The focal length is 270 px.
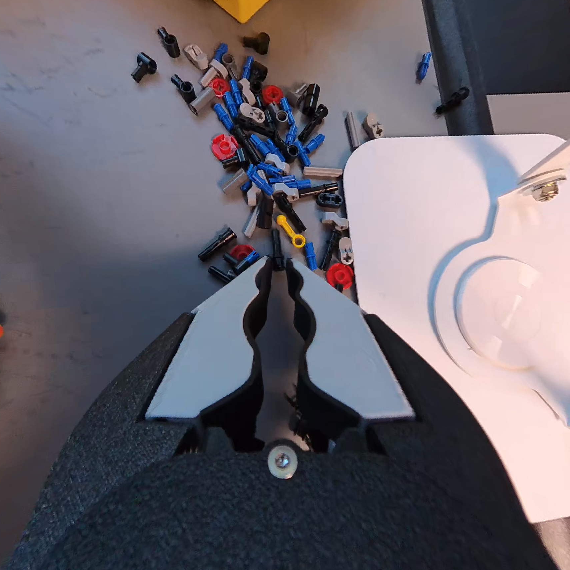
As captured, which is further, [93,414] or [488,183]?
[488,183]

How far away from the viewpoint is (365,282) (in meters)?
0.155

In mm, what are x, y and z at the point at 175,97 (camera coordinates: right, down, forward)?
(-67, -113, 164)

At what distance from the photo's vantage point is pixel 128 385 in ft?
0.228

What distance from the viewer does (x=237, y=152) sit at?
0.511 feet

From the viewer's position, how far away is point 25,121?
0.501 ft

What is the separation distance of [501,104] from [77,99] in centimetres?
27.0

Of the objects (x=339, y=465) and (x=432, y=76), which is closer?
(x=339, y=465)

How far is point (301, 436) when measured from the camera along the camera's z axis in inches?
5.57

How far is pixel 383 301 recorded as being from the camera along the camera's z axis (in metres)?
0.154

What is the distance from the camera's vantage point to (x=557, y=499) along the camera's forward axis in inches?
5.77

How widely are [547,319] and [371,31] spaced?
214 millimetres

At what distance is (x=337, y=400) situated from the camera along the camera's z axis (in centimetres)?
6.7

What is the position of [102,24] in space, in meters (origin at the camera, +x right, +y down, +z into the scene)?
(-0.112, -0.159, 0.166)

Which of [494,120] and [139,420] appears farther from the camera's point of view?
[494,120]

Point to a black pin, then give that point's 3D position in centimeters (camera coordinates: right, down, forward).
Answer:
(276, 247), at (-0.5, -2.1, 15.2)

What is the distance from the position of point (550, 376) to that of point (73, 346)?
0.862ft

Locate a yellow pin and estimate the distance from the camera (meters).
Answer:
(291, 234), 0.155 meters

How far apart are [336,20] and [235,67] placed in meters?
0.080
